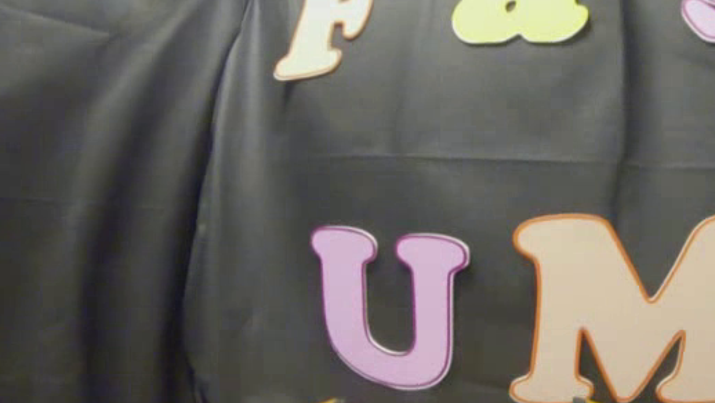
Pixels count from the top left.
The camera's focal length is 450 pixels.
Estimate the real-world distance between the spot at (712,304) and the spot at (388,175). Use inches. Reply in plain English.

The spot at (712,304) and the spot at (388,175) sit about 21.1 in from each other.

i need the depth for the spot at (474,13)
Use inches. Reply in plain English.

From the lens, the spot at (474,13) is about 27.9 in away.

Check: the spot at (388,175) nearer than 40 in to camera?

Yes

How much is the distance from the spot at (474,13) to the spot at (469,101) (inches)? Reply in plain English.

In the real scene, the spot at (474,13) and the spot at (469,101) are separated by 7.9 in, point to point.

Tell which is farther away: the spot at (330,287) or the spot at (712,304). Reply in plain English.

Of the pair the spot at (330,287) and the spot at (712,304), the one farther out is the spot at (330,287).

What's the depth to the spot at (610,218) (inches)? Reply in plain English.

As far as I can tell, the spot at (610,218) is 20.8 in from the camera.

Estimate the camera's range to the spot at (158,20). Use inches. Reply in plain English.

The spot at (158,20) sits 36.0 in from the camera.

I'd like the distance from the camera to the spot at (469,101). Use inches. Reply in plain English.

From the lens, the spot at (469,101) is about 26.7 in away.

